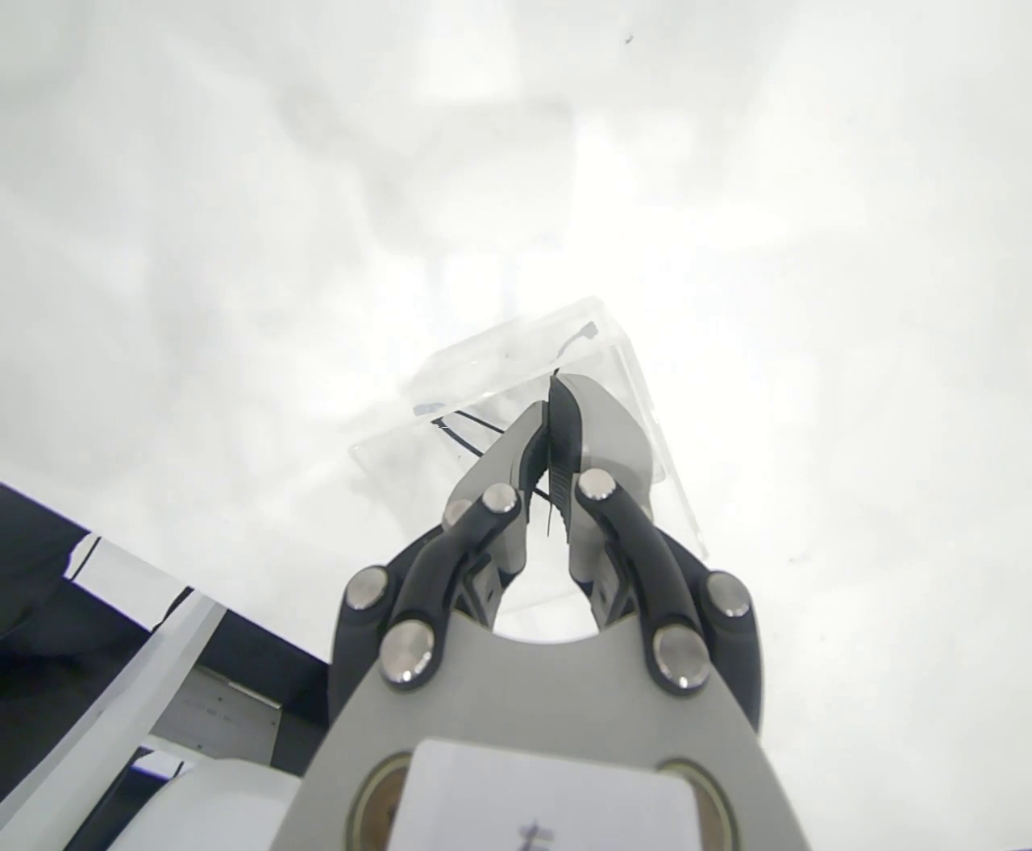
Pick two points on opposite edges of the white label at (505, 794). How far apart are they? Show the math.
Real span ≈ 3.6 cm
Edges: (402, 794), (692, 794)
Span in pixels = 692 − 402 = 290 px
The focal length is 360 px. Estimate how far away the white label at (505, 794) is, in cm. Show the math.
Depth = focal length × real span ÷ span in pixels = 360 × 3.6 ÷ 290 = 4.5 cm
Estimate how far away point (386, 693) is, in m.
0.06
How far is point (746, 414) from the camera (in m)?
0.15
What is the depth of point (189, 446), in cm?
16.3
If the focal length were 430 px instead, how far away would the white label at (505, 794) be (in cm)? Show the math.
Depth = focal length × real span ÷ span in pixels = 430 × 3.6 ÷ 290 = 5.3 cm
